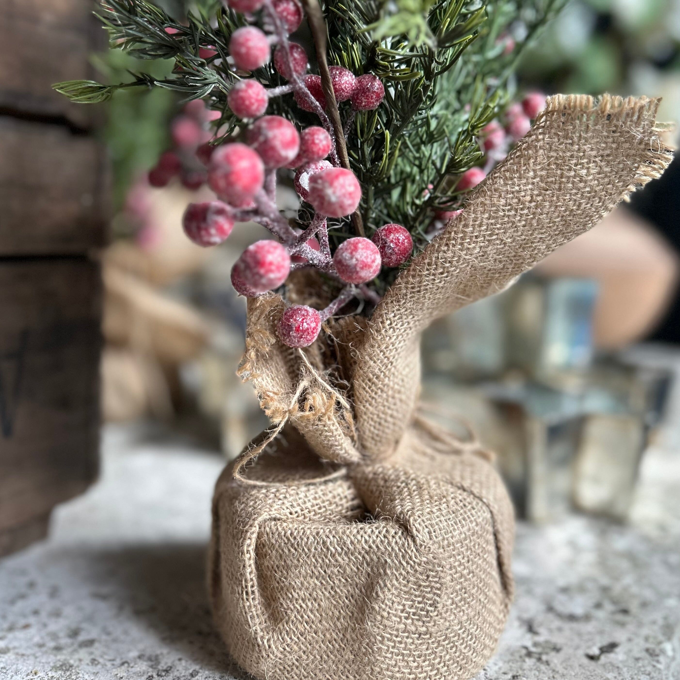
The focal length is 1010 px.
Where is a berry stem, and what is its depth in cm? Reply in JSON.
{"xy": [274, 218], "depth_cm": 28.0}
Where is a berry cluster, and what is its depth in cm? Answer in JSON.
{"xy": [493, 149], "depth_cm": 35.1}
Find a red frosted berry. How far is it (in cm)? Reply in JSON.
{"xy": [236, 173], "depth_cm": 25.9}
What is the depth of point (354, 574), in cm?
31.0
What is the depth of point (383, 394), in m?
0.329
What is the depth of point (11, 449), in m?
0.403
